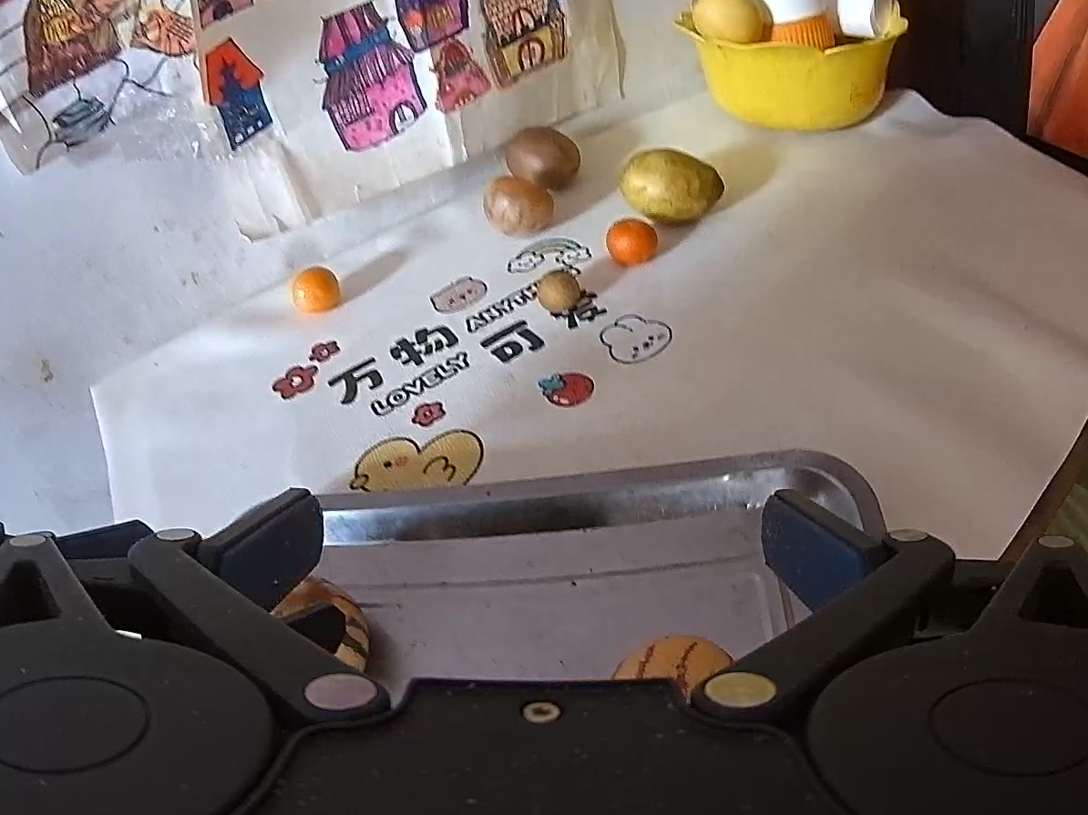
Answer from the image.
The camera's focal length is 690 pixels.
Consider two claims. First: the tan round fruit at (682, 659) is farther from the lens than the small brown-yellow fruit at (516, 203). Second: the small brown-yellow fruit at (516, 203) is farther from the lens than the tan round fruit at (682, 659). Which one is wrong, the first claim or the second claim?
the first claim
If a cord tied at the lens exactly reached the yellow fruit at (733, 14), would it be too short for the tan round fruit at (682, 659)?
no
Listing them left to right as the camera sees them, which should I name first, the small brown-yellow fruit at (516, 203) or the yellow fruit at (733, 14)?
the small brown-yellow fruit
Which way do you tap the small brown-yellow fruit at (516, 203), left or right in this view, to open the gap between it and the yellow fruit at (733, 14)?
left
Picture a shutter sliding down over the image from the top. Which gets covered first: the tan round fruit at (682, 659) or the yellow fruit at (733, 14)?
the yellow fruit
